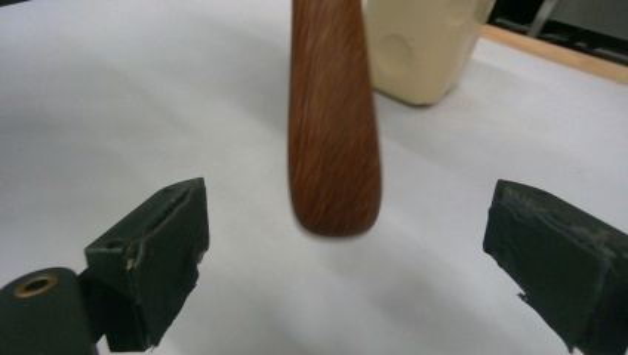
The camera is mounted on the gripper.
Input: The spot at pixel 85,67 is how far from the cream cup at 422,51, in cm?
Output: The spot at pixel 85,67 lies at a distance from the cream cup at 422,51 of about 30.6 centimeters.
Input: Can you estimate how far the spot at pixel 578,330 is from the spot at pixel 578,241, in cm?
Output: The spot at pixel 578,241 and the spot at pixel 578,330 are 1.7 centimeters apart.
